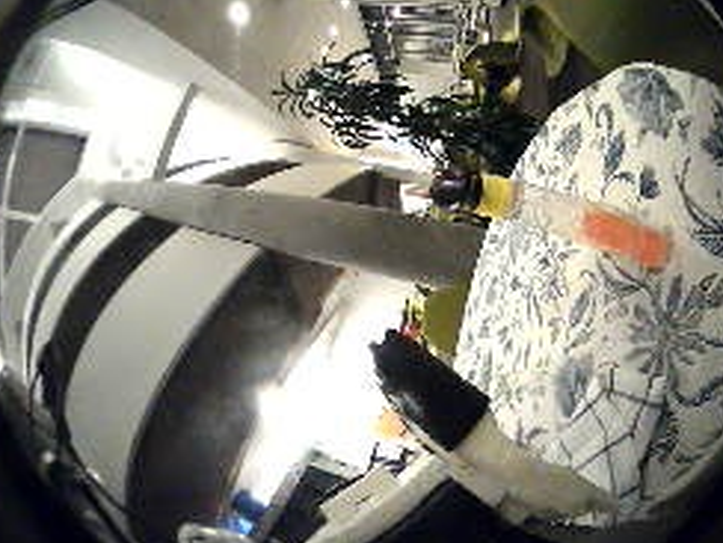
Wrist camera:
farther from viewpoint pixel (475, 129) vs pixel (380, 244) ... pixel (380, 244)
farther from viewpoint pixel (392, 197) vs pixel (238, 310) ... pixel (392, 197)
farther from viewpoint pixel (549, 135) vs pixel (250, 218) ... pixel (250, 218)
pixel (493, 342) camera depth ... 0.48 metres
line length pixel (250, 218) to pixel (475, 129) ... 2.19 metres
